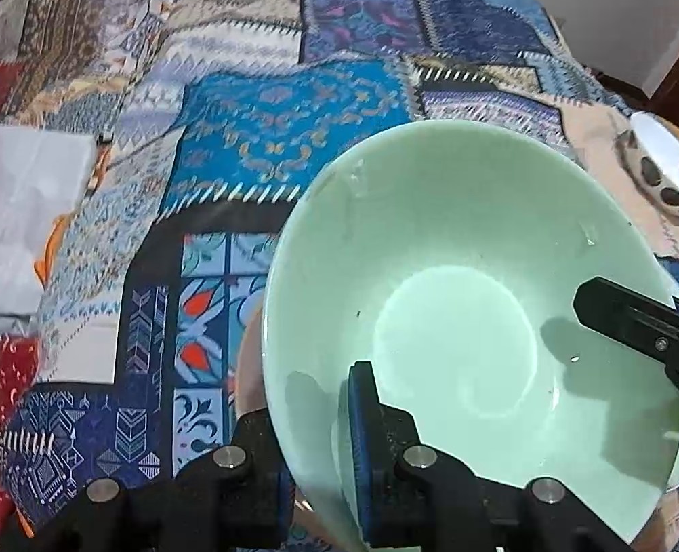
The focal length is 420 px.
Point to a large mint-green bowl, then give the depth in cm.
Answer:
(469,321), 14.9 cm

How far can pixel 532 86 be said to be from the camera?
20.59 inches

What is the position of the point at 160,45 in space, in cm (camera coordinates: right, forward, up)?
(-24.1, 46.6, 31.3)

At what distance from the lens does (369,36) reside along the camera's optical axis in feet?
1.75

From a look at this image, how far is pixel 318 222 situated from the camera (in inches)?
4.21

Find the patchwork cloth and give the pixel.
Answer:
[299,57]

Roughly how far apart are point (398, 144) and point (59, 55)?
2.589 ft

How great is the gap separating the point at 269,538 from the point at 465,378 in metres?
0.10

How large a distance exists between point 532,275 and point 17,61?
0.88m

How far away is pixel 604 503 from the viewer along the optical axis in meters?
0.10

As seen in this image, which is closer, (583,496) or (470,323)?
(583,496)

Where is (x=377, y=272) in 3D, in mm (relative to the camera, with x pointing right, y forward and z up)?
(13, 140, 1)

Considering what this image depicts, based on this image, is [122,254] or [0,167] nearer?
[122,254]

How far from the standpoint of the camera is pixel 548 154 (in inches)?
5.29

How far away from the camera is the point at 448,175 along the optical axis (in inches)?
5.44

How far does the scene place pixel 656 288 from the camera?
0.406 ft

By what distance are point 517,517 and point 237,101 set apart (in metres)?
0.36

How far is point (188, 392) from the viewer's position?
8.15 inches

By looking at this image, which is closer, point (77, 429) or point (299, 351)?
point (299, 351)
